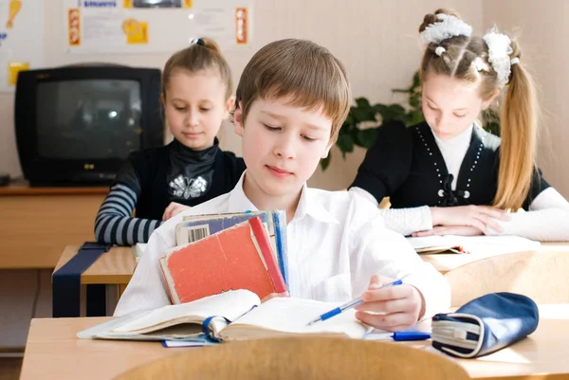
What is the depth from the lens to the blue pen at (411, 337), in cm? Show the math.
Opposite edges: (391, 336), (431, 335)
True size parallel to the image plane ≈ 4.8 cm
Apparent size = √((431 - 391)² + (336 - 335)²) = 40 px
Focal length ≈ 1210 px
Distance = focal length · true size / apparent size = 1210 · 4.8 / 40 = 145.2 cm
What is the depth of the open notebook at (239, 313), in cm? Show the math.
Opposite edges: (78, 333), (363, 325)
True size parallel to the image plane ≈ 34.2 cm
Apparent size = √((363 - 78)² + (333 - 325)²) = 285 px
Distance = focal length · true size / apparent size = 1210 · 34.2 / 285 = 145.2 cm
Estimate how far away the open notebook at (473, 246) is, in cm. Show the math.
Opposite edges: (411, 245), (541, 245)
True size parallel to the image plane ≈ 25.9 cm
Apparent size = 541 - 411 = 130 px
Distance = focal length · true size / apparent size = 1210 · 25.9 / 130 = 241.1 cm
